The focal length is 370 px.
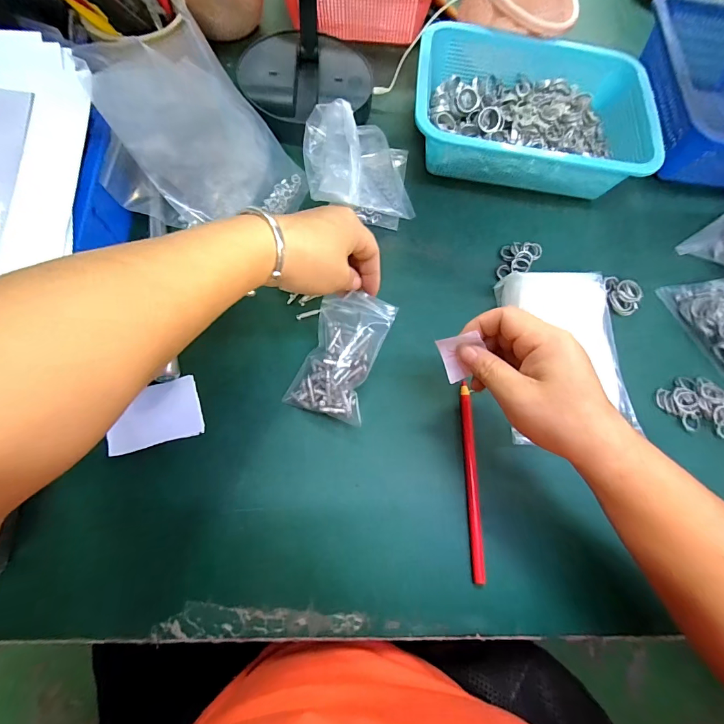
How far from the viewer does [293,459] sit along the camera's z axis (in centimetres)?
32.2

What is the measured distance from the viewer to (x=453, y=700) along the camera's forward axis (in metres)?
0.237

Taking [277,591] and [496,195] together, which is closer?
[277,591]

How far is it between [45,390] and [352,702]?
0.254 m

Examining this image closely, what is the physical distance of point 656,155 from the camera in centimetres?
39.7

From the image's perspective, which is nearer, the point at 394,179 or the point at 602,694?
the point at 394,179

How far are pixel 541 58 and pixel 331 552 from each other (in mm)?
599

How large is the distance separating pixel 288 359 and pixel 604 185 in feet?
1.336

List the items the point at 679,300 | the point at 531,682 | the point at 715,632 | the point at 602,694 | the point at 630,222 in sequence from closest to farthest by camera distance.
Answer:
the point at 715,632 < the point at 531,682 < the point at 679,300 < the point at 630,222 < the point at 602,694

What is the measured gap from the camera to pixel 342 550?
0.995 ft

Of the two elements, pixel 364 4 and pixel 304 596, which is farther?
pixel 364 4

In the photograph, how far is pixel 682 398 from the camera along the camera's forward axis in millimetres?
363

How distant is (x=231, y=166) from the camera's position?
35.6 centimetres

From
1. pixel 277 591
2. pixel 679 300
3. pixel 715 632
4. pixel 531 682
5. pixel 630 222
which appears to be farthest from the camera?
pixel 630 222

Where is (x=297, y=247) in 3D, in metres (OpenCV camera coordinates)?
(-0.041, -0.074, 0.237)

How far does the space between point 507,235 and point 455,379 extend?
23.9 cm

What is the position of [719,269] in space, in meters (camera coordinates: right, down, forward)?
(0.415, -0.107, 0.429)

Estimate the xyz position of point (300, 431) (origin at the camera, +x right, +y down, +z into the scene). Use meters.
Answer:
(-0.055, 0.062, 0.328)

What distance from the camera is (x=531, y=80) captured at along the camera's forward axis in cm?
46.5

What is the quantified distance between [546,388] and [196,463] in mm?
279

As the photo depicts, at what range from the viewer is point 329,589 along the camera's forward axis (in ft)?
0.958

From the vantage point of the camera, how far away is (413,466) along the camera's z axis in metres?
0.332

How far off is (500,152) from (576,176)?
0.094m
